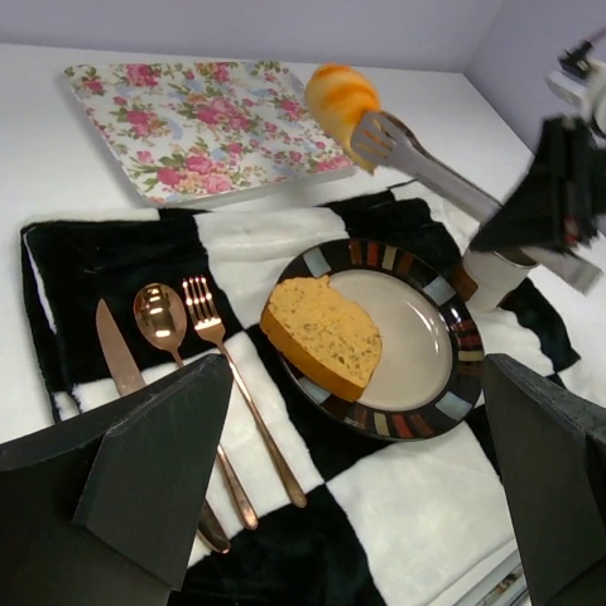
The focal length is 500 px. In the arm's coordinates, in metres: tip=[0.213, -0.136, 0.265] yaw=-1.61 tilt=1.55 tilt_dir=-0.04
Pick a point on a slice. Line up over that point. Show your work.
Slice: pixel (323, 331)
Spot straight below the gripper: (220, 545)
Offset right in the image ≈ 0.050 m
Offset up in the image ≈ 0.167 m
Image right, in the arm's axes = (cos(yaw), sin(yaw)) = (cos(-1.61), sin(-1.61)) = (-0.039, -0.999)
Image up, in the arm's axes = (-sin(yaw), cos(yaw)) = (0.999, -0.039)
Move = offset right · image right + offset up · image up = 0.050 · (-0.039, -0.999) + 0.167 · (0.999, -0.039) = (0.165, -0.056) m
Target = tip + move = (0.213, -0.136) + (0.165, -0.056) = (0.378, -0.192) m
Distance to move = √(0.165² + (-0.056)²) = 0.174 m
Lined up already (within 0.02 m)? 0.174 ≥ 0.02, so no
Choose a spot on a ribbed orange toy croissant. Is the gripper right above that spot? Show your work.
Ribbed orange toy croissant: pixel (340, 94)
Spot straight below the gripper: (220, 545)
Offset right in the image ≈ 0.025 m
Offset up in the image ≈ 0.394 m
Image right, in the arm's axes = (cos(yaw), sin(yaw)) = (cos(-1.61), sin(-1.61)) = (-0.039, -0.999)
Image up, in the arm's axes = (-sin(yaw), cos(yaw)) = (0.999, -0.039)
Move = offset right · image right + offset up · image up = 0.025 · (-0.039, -0.999) + 0.394 · (0.999, -0.039) = (0.393, -0.040) m
Target = tip + move = (0.213, -0.136) + (0.393, -0.040) = (0.606, -0.176) m
Distance to move = √(0.393² + (-0.040)²) = 0.395 m
Lined up (within 0.02 m)? 0.395 ≥ 0.02, so no
